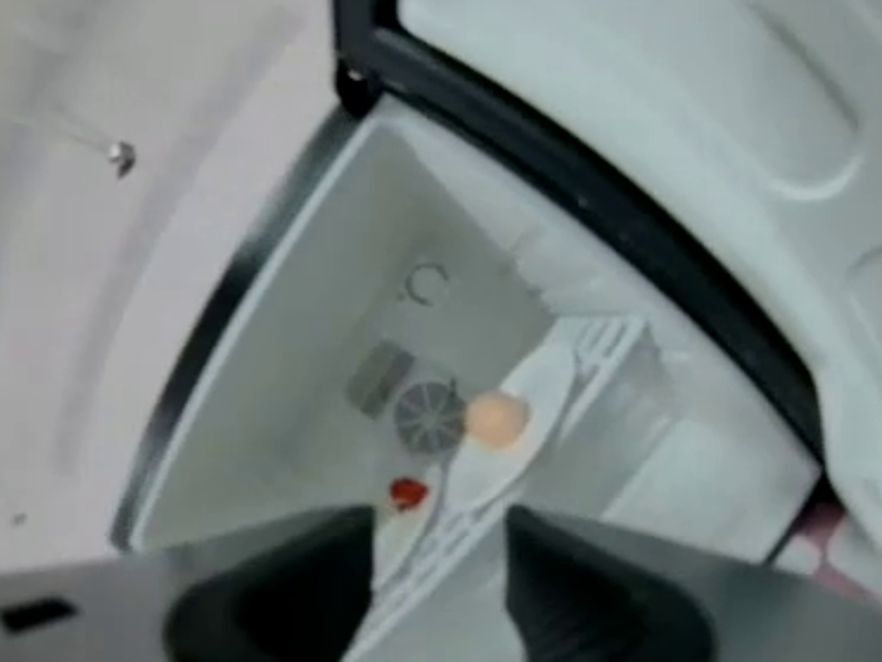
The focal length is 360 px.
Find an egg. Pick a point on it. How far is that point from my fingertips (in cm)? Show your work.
Where the fingertips would meet: pixel (410, 506), depth ≈ 10.7 cm
Egg: pixel (496, 421), depth ≈ 23.9 cm
Forward = object depth − fingertip depth = 23.9 − 10.7 = 13.2 cm
Right of the fingertips ≈ 5.1 cm
Down from the fingertips ≈ 0.4 cm
Straight-line distance = √(forward² + right² + down²) = √(13.2² + 5.1² + 0.4²) = 14.2 cm
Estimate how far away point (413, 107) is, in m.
0.172
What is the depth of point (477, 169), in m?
0.177
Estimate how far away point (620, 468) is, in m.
0.386
